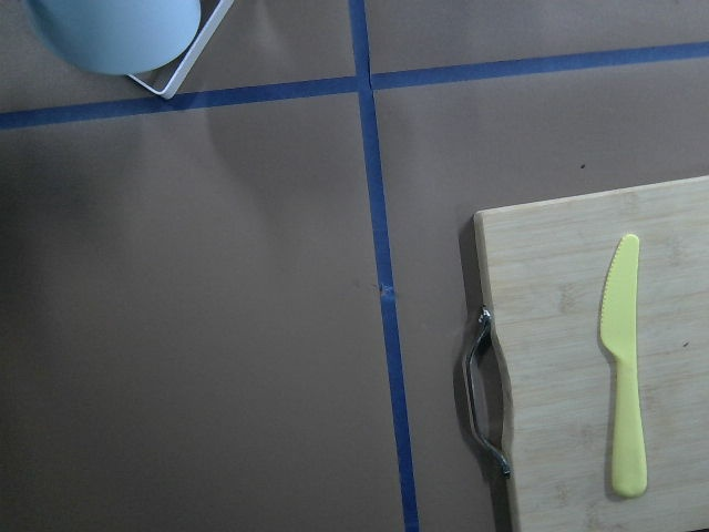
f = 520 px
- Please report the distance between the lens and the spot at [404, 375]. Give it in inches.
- That's 13.6 in.
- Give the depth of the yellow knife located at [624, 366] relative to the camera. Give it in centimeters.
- Close to 33.4 cm.
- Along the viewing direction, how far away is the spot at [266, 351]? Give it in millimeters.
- Depth: 339 mm.
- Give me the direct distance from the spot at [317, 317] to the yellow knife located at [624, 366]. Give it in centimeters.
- Straight line: 20.2 cm.
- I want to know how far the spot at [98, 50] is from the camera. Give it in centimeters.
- I'd estimate 21.7 cm.
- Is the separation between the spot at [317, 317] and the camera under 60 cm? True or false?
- true
